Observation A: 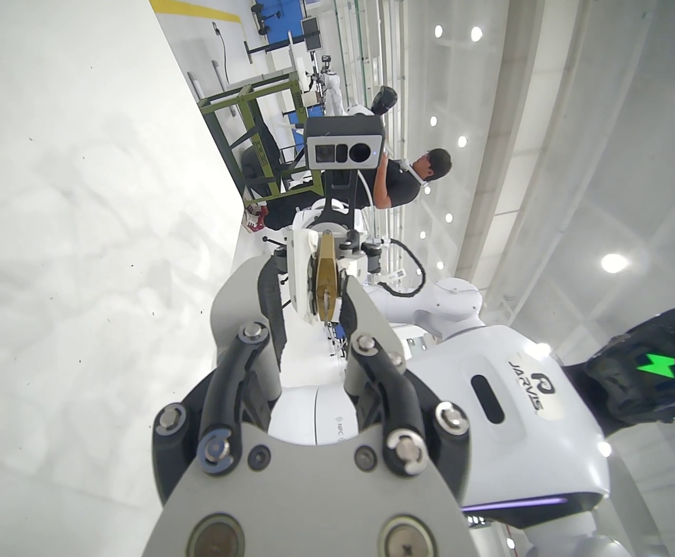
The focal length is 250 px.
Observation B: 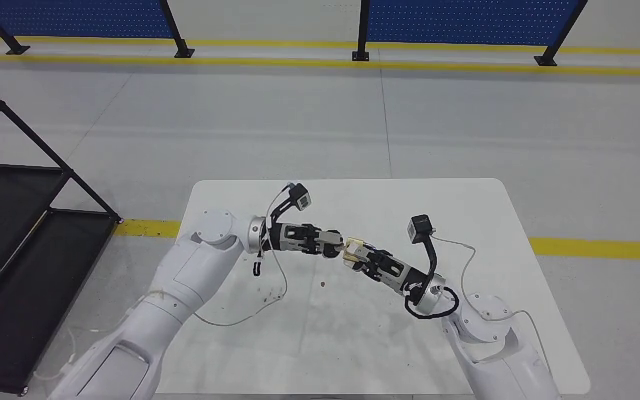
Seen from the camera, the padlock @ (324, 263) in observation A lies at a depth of 0.5 ft.
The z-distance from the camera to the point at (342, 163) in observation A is 0.7 ft.
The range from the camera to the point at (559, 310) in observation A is 10.5 ft.
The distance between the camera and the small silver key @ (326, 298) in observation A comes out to 0.5 ft.
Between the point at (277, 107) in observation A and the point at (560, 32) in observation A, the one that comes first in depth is the point at (560, 32) in observation A.
